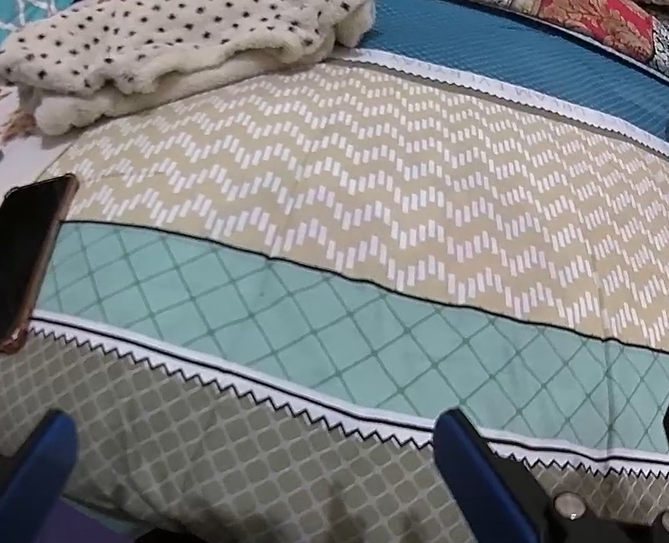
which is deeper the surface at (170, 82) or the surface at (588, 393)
the surface at (170, 82)
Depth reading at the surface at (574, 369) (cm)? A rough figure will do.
25 centimetres
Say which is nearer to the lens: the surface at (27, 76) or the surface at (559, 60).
the surface at (27, 76)
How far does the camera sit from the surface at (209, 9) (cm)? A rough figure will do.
39 centimetres
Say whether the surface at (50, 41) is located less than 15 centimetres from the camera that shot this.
no
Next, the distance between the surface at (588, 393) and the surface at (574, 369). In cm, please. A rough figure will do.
2 centimetres
